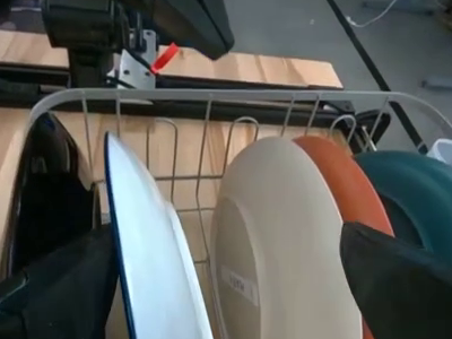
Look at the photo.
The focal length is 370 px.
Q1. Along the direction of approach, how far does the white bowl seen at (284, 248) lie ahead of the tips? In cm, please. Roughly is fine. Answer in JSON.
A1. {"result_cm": 7}

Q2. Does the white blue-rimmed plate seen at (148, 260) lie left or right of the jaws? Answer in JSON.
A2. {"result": "left"}

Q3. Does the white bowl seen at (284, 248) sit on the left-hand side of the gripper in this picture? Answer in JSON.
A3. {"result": false}

